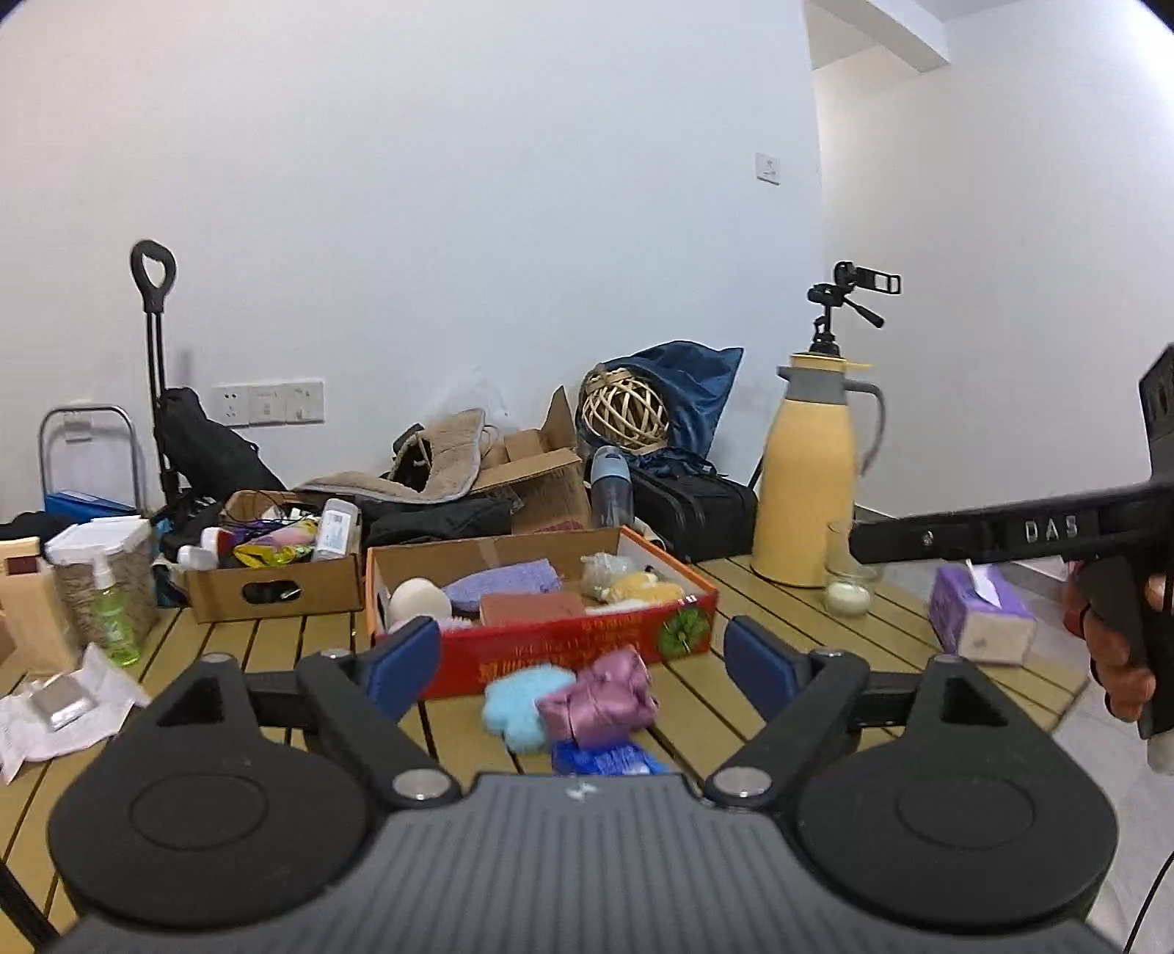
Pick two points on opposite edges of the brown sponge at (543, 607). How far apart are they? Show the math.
Actual size: about 10.0 cm
Endpoints: (479, 610), (584, 606)
Size in the image = sqrt((584 - 479)^2 + (610 - 606)^2) = 105 px
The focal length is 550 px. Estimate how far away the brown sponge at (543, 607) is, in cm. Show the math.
Depth = focal length * actual size / size in the image = 550 * 10.0 / 105 = 52.4 cm
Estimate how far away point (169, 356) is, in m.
0.904
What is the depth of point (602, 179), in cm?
117.1
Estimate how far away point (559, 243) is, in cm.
117.4
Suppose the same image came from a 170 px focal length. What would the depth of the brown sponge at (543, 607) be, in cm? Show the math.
Depth = focal length * actual size / size in the image = 170 * 10.0 / 105 = 16.2 cm
